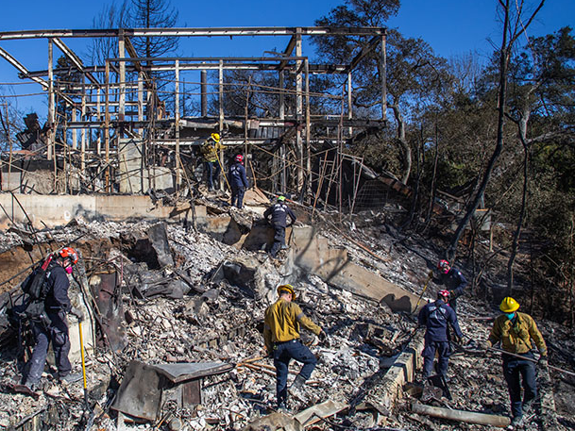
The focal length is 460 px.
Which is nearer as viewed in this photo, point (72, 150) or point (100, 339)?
point (100, 339)

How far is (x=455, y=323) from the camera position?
7038mm

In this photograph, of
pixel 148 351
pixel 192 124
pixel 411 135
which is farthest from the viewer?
pixel 411 135

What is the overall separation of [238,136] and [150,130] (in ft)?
11.5

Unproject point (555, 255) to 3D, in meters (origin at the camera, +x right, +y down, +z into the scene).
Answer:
(6.53, 0.98, 12.51)

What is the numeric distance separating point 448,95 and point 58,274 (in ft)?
58.1

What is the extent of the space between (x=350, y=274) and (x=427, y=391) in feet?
12.0

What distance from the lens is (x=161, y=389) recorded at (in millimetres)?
5185

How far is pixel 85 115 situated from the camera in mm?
14199

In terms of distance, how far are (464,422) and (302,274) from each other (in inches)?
186

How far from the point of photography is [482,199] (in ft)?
50.9

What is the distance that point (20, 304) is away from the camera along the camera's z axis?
6.11m

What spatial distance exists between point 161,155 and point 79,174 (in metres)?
2.59

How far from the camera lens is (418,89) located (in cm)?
1899

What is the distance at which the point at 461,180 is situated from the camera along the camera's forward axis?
17.3 meters

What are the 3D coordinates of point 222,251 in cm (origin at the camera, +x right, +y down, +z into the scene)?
(-145, 79, 993)

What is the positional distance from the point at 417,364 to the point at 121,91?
10.2 metres

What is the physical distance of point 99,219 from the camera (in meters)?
9.40

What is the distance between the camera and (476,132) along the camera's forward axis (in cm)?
1647

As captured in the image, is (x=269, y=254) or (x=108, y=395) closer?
(x=108, y=395)

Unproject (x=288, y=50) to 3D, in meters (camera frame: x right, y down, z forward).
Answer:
(-0.03, -5.55, 15.51)

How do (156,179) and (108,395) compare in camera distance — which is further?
(156,179)

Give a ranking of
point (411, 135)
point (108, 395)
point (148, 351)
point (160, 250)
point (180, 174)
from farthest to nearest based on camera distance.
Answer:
point (411, 135) → point (180, 174) → point (160, 250) → point (148, 351) → point (108, 395)
